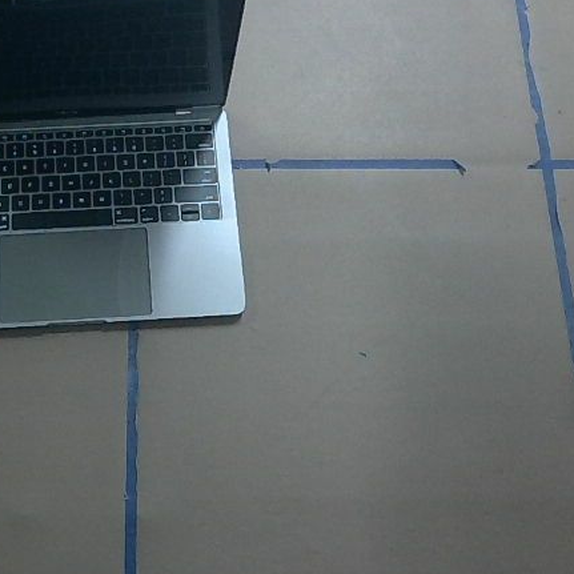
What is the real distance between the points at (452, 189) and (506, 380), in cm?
18.9
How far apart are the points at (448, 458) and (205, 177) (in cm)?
33.4
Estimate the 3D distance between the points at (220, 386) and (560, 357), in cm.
30.5
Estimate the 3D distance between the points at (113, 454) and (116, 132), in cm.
30.8
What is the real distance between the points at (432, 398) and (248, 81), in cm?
35.6
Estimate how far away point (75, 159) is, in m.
0.892
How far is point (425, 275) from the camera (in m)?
0.860
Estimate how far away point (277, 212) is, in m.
0.879
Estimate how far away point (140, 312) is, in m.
0.833
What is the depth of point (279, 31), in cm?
95.1
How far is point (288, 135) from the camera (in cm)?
91.0
